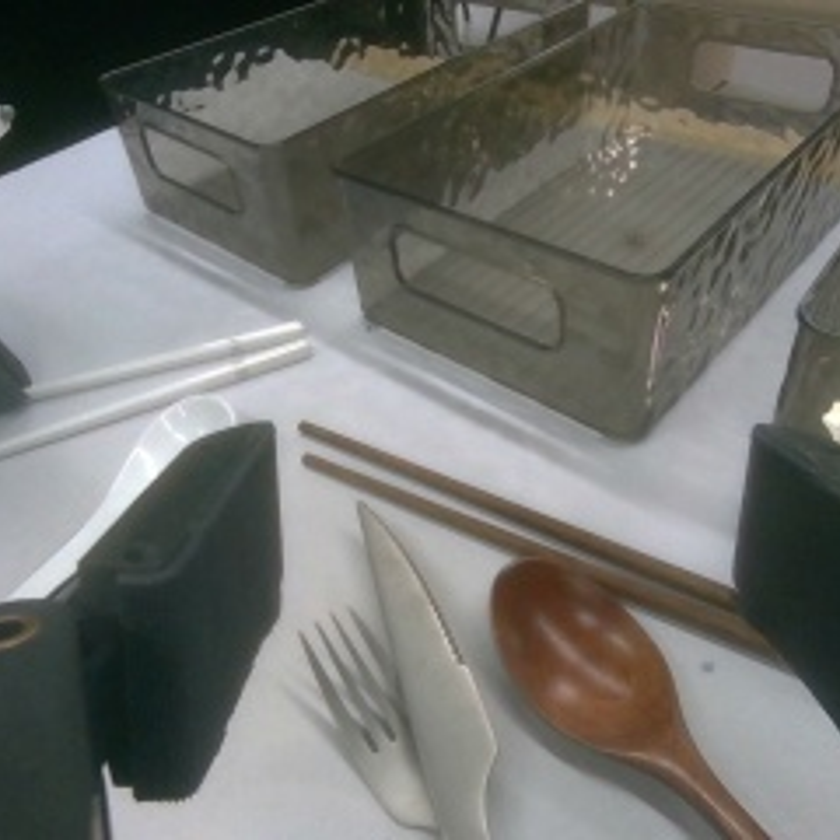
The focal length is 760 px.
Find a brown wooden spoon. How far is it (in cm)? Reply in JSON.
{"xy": [593, 673], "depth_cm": 20.8}
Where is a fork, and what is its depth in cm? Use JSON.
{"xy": [355, 698], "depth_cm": 22.7}
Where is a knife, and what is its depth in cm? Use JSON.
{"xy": [428, 673], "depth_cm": 21.7}
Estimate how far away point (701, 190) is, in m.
0.42
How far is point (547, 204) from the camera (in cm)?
42.6
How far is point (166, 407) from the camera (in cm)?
33.2
